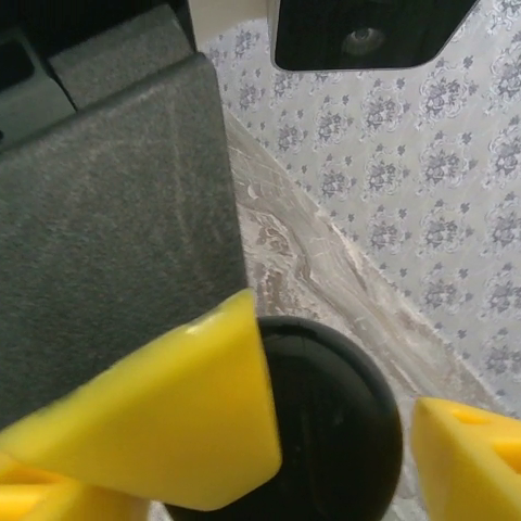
1. From the tips of the fingers, how far is it to the black disc near (340, 429)?
I'd put it at 1.8cm.
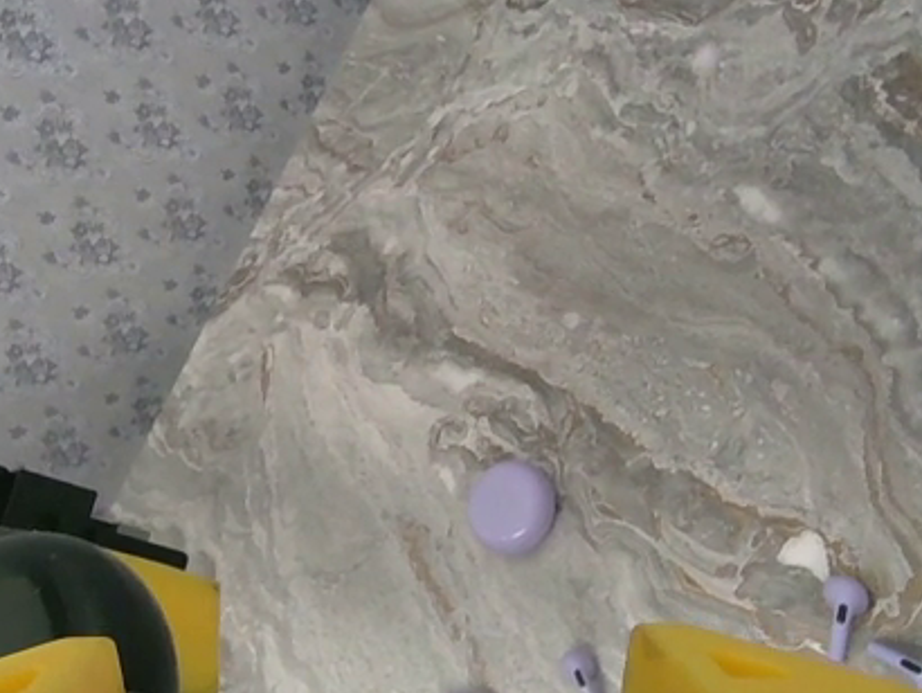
2. From the tips of the fingers, how far is it to the earbud near (581, 664)?
I'd put it at 34.6cm.
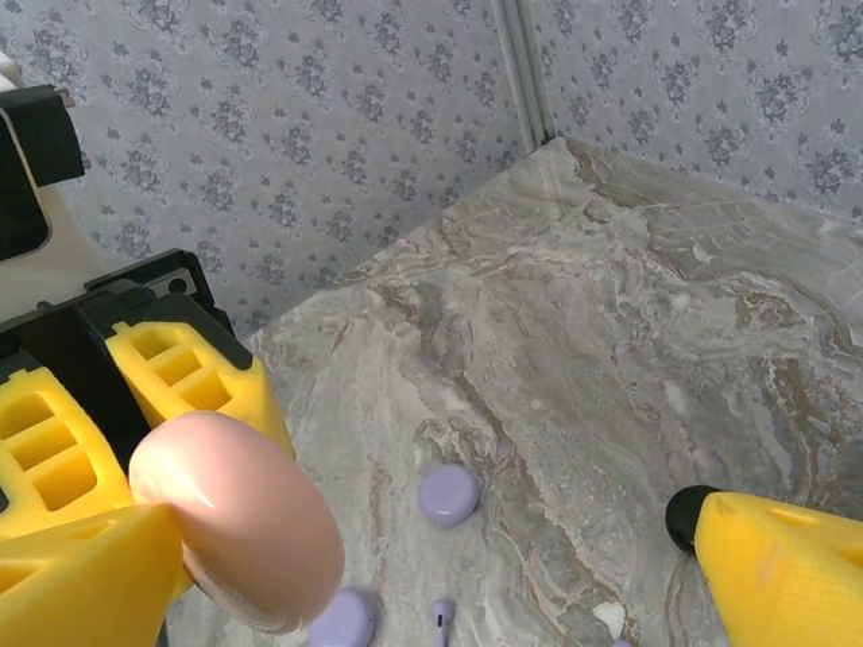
3. From the tips of the fingers, how far is it to the black disc near (684, 506)?
I'd put it at 31.8cm.
